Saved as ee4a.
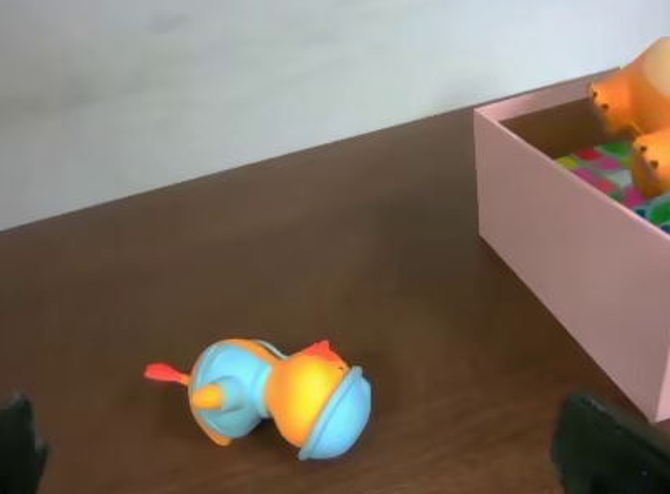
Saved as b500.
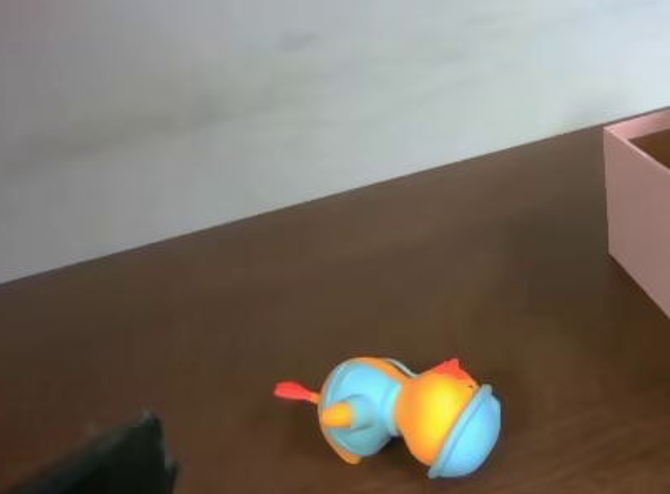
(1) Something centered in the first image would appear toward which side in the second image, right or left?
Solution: right
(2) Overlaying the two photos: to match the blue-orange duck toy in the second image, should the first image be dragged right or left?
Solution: right
